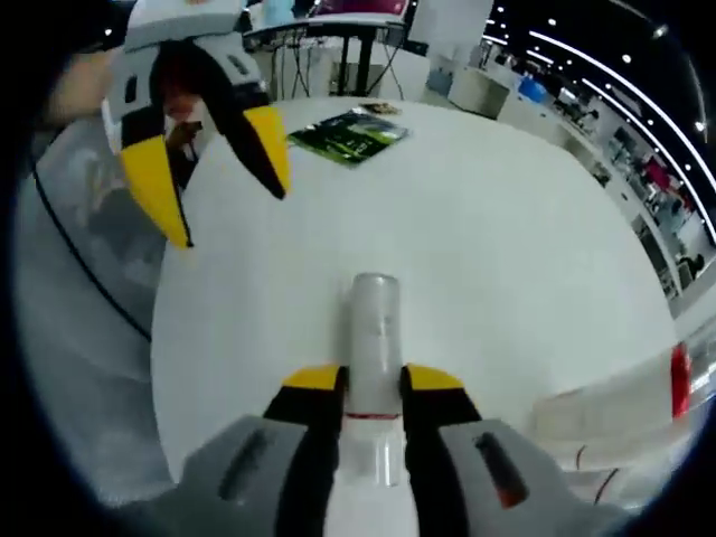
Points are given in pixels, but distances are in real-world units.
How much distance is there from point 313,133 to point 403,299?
24.8cm

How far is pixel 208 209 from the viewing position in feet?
0.601

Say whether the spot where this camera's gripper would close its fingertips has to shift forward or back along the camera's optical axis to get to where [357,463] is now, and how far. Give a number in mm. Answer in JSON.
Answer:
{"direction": "back", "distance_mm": 29}

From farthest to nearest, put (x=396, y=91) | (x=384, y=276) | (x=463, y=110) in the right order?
(x=463, y=110) → (x=396, y=91) → (x=384, y=276)

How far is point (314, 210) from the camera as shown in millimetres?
198

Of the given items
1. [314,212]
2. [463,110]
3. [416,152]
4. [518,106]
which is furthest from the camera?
[463,110]

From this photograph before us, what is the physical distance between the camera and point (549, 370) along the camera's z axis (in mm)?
142

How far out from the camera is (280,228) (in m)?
0.182

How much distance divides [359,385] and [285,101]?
18.91 inches

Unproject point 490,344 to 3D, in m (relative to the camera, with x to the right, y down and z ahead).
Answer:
(0.090, 0.061, 0.152)

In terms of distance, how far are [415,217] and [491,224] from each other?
0.090 meters

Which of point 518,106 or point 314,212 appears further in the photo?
point 518,106

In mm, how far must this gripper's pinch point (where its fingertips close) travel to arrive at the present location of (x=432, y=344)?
36

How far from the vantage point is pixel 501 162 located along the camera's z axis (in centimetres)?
32.9

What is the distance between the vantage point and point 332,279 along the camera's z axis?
0.164 metres

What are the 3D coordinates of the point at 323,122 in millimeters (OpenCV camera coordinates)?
(-69, -208, 298)

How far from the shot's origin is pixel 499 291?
18.0cm

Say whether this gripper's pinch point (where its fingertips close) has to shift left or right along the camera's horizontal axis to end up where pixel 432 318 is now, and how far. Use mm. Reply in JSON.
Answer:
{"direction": "right", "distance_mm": 32}

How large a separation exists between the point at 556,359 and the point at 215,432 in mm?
270

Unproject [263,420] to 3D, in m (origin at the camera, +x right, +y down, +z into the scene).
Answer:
(-0.034, 0.050, 0.056)

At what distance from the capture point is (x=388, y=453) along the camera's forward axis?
104 millimetres

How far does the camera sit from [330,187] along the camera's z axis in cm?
21.8

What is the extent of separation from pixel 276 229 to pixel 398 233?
102 millimetres

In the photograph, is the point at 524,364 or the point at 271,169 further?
the point at 524,364

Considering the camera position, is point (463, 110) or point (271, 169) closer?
point (271, 169)

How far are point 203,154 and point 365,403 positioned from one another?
34.0 cm

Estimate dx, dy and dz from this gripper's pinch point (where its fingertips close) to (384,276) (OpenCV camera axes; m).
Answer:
(-0.003, -0.047, 0.007)
